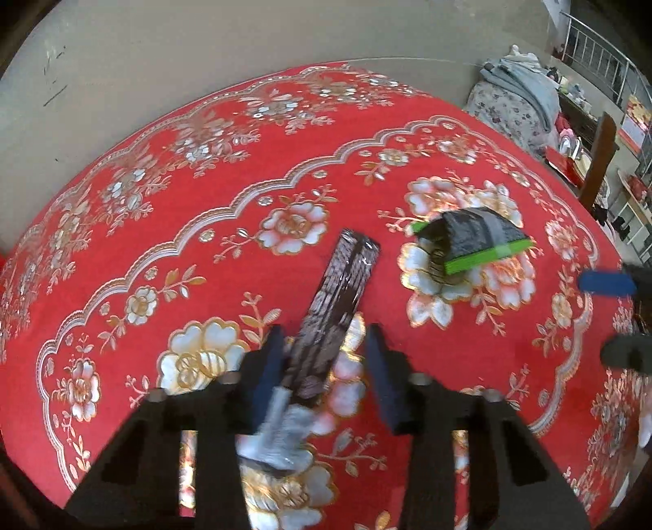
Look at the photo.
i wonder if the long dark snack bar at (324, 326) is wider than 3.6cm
Nope

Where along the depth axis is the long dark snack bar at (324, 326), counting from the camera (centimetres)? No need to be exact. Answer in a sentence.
The camera depth at the long dark snack bar at (324, 326) is 12cm.

